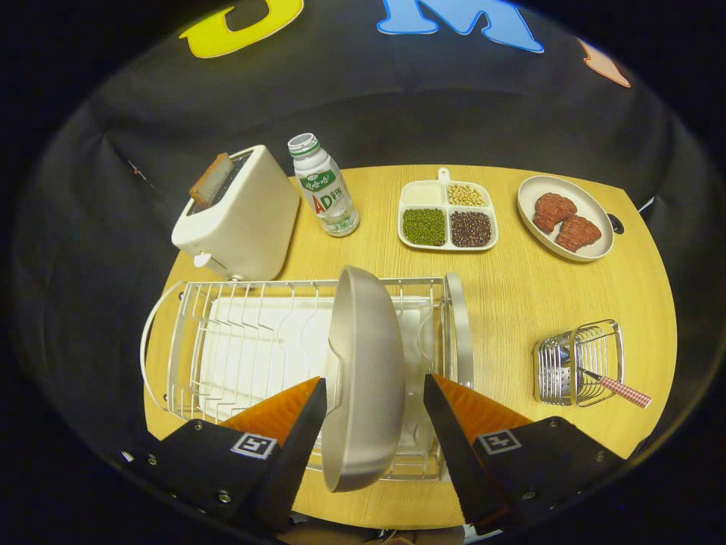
**Question:** Using depth, how far is the surface at (429,223) from the surface at (382,277) (mm)?
**Answer:** roughly 121 millimetres

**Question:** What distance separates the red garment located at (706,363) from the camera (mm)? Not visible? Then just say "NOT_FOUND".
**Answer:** NOT_FOUND

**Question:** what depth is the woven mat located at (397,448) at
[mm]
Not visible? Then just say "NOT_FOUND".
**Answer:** NOT_FOUND

**Question:** need distance the dish rack located at (242,340) to the surface at (426,281)
[mm]
Not visible? Then just say "NOT_FOUND".
**Answer:** roughly 280 millimetres

**Question:** The surface at (212,298) is how far from the camera (mm)?
**Answer:** roughly 382 millimetres

